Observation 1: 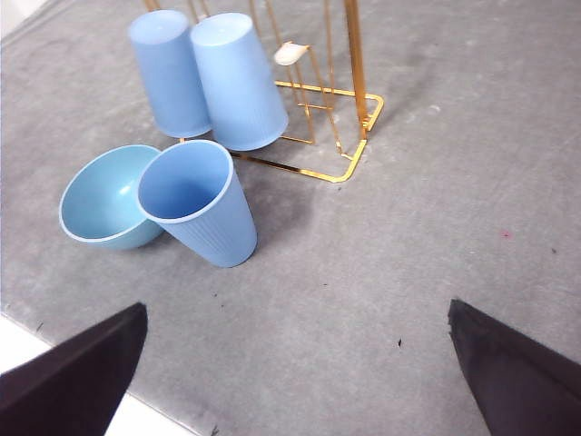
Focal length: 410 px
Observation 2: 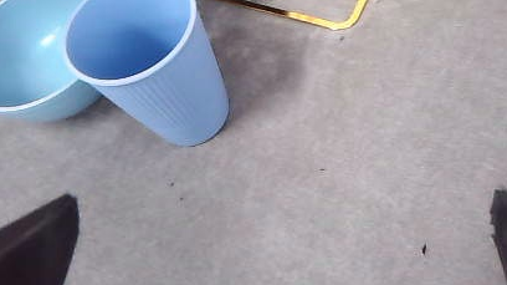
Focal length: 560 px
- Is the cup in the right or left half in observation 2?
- Left.
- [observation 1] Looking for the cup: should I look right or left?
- Left.
